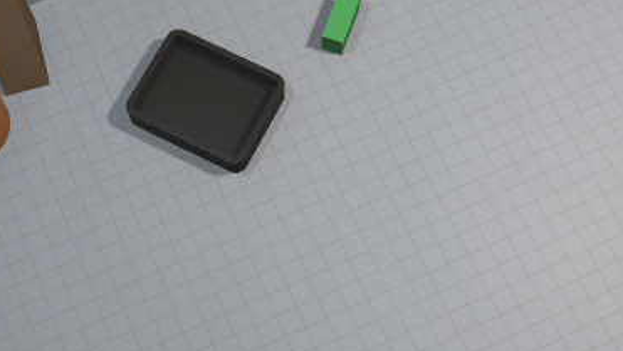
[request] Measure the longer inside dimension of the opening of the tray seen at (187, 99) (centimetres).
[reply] 12
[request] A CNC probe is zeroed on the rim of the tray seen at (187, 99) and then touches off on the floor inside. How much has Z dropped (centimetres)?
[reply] 2
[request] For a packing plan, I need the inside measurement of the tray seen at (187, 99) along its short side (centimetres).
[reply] 9
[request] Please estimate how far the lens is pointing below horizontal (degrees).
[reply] 71
